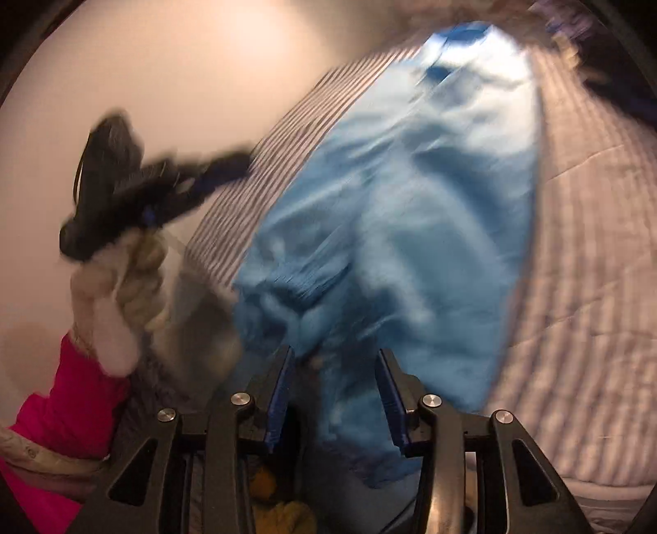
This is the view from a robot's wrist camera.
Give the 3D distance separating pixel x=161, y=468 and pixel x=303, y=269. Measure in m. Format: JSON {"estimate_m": 0.221}
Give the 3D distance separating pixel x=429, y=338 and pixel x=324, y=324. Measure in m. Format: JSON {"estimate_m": 0.093}
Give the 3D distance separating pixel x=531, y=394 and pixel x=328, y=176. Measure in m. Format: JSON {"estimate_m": 0.293}
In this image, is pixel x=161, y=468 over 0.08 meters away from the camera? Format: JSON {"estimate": false}
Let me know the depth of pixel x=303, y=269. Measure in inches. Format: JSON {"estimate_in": 9.9}
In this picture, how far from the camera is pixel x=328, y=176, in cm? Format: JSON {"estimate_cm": 28.3}
